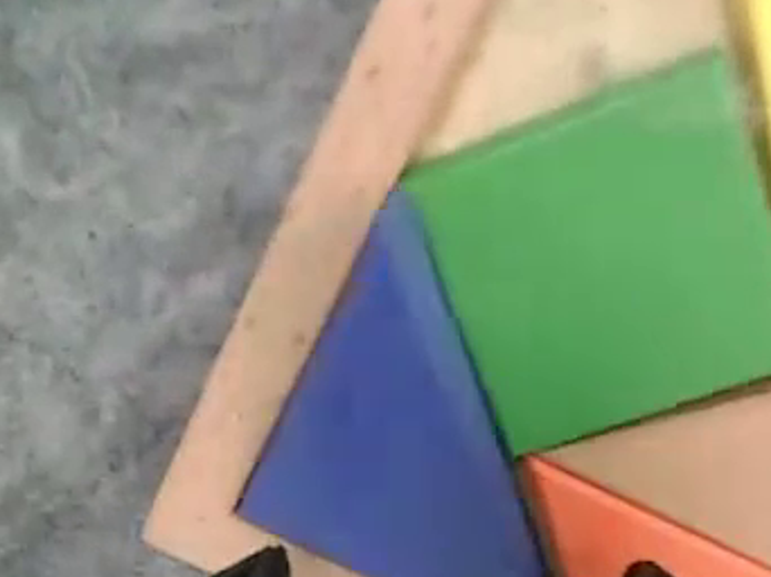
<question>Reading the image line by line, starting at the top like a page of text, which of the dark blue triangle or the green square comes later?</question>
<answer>the dark blue triangle</answer>
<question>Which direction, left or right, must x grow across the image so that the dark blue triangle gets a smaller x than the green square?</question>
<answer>right</answer>
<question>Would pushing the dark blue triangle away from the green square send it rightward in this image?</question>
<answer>no</answer>
